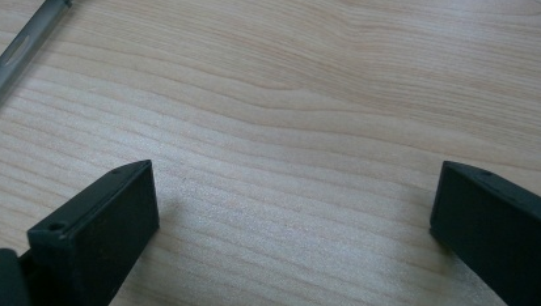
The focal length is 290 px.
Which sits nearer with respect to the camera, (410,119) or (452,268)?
(452,268)

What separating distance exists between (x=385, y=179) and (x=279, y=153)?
4.0 centimetres

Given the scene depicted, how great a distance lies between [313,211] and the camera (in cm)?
10.0

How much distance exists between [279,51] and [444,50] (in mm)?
76

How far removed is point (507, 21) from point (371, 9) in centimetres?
6.5

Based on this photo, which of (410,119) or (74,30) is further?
(74,30)

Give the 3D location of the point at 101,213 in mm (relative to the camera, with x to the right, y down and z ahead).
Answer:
(-35, 12, 58)

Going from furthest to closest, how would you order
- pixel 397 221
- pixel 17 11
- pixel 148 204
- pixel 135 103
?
pixel 17 11 → pixel 135 103 → pixel 397 221 → pixel 148 204

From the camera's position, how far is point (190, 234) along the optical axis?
0.317ft

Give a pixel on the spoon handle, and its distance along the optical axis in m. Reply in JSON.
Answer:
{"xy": [21, 50], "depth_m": 0.127}

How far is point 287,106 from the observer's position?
0.12 meters

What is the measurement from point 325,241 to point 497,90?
99mm

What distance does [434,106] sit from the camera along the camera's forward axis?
11.8 cm

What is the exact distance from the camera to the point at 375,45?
0.435 ft

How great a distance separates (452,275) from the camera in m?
0.09

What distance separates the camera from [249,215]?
99 mm

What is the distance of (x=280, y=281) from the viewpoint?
0.297ft

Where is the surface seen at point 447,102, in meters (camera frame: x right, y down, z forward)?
(0.074, -0.021, 0.119)
